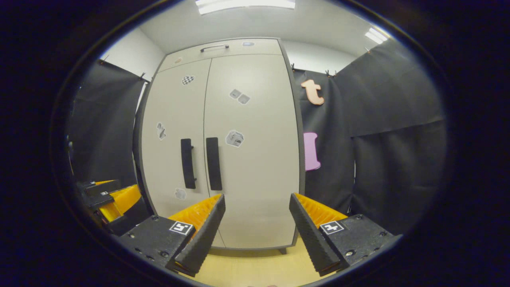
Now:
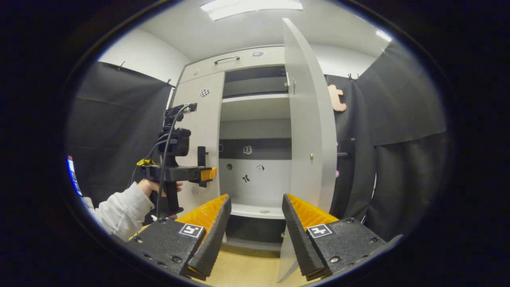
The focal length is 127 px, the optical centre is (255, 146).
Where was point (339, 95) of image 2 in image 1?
[317, 90]
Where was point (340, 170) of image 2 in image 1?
[321, 161]
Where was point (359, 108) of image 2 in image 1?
[336, 102]
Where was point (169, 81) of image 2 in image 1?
[142, 75]
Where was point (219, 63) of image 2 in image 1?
[205, 50]
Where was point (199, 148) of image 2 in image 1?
[183, 141]
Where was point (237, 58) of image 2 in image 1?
[226, 47]
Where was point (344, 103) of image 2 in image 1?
[322, 97]
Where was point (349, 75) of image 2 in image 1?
[326, 72]
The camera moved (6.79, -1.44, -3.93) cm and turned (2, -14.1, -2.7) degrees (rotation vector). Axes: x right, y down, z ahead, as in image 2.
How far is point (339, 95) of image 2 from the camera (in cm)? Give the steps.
Same point in image 1: (317, 90)
Lens distortion: too large to triangulate
Estimated depth ≈ 80.5 cm
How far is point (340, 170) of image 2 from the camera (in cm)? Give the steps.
Same point in image 1: (321, 161)
Lens distortion: too large to triangulate
Estimated depth ≈ 76.8 cm
